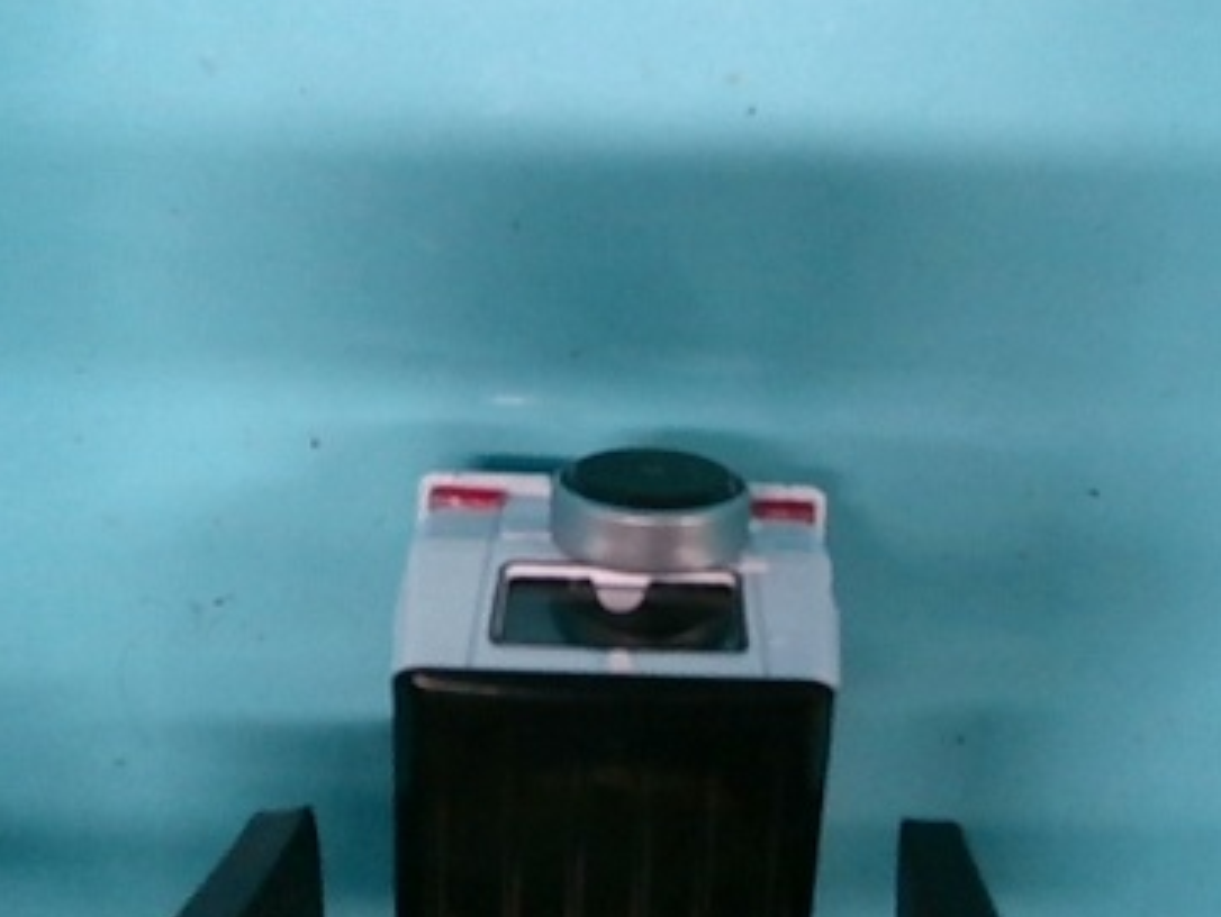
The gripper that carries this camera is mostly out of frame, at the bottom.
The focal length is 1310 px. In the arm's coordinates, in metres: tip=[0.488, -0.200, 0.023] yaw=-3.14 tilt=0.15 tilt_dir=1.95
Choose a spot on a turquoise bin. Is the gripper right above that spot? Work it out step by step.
Turquoise bin: at (1104, 79)
Spot straight below the gripper: (617, 878)
Gap right in the picture ≈ 0.063 m
Gap up in the picture ≈ 0.097 m
Picture right, in the arm's axes = (cos(yaw), sin(yaw)) = (cos(-3.14), sin(-3.14)) = (-1.000, -0.002)
Picture up, in the arm's axes = (-sin(yaw), cos(yaw)) = (0.002, -1.000)
Move = gap right * picture right + gap up * picture up = 0.063 * (-1.000, -0.002) + 0.097 * (0.002, -1.000) = (-0.063, -0.097) m
Target = tip + move = (0.488, -0.200) + (-0.063, -0.097) = (0.425, -0.297) m
Distance to move = sqrt((-0.063)^2 + (-0.097)^2) = 0.116 m
Lined up (within 0.02 m)? 0.116 >= 0.02, so no
